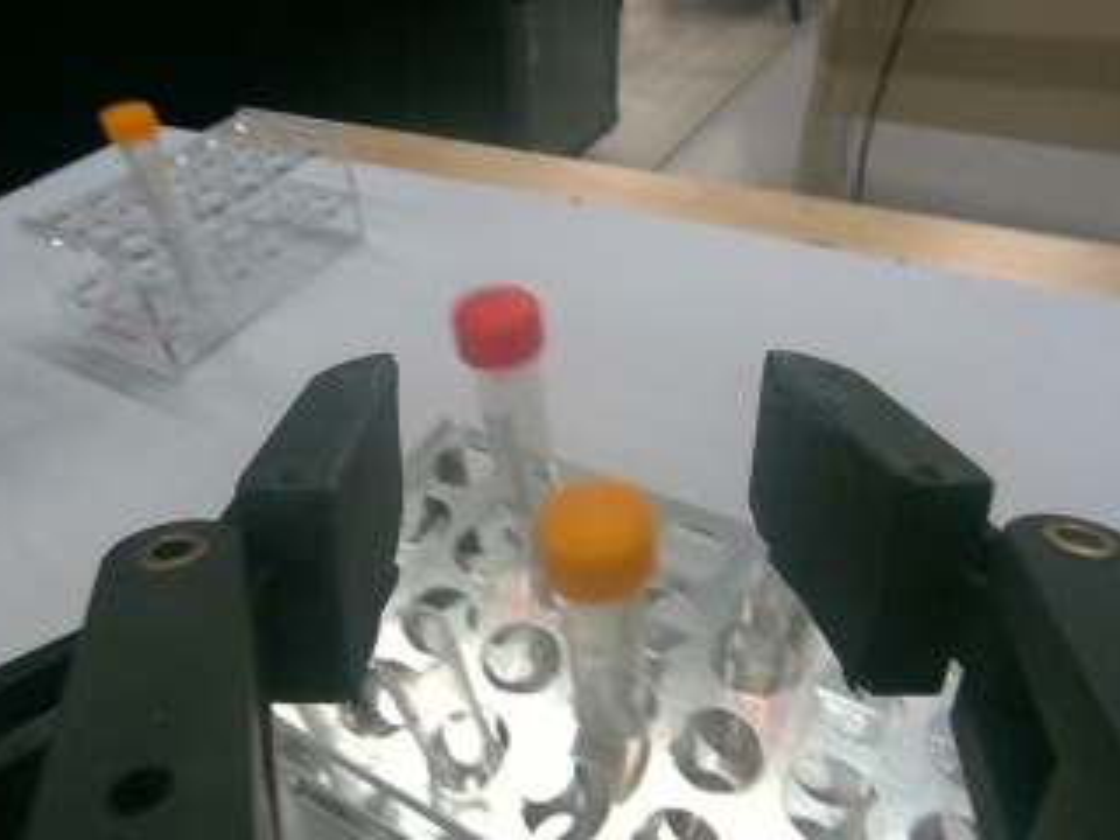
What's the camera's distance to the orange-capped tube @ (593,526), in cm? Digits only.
13.0
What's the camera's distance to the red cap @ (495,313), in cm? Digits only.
17.4
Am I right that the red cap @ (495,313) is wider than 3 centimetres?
No
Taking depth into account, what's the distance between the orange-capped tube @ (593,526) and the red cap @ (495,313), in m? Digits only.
0.064
